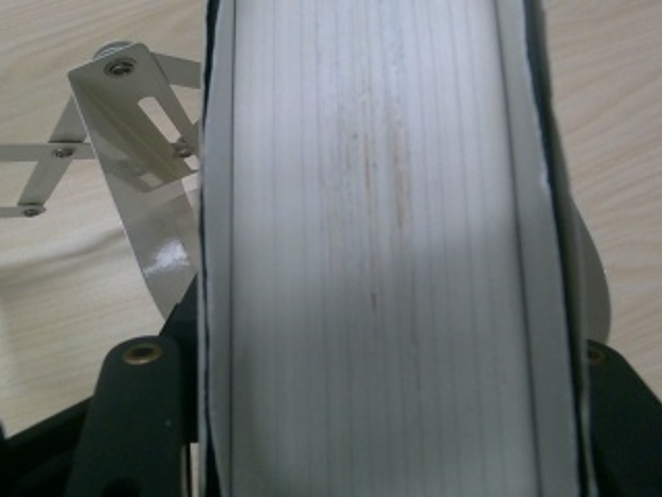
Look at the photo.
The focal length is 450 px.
spatial distance the surface at (x=406, y=63) to the surface at (x=174, y=141):
0.168 m.
additional distance the surface at (x=50, y=371) beyond the surface at (x=406, y=63):
0.182 m.
farther from viewpoint the surface at (x=116, y=54) vs the surface at (x=360, y=458):
The surface at (x=116, y=54).
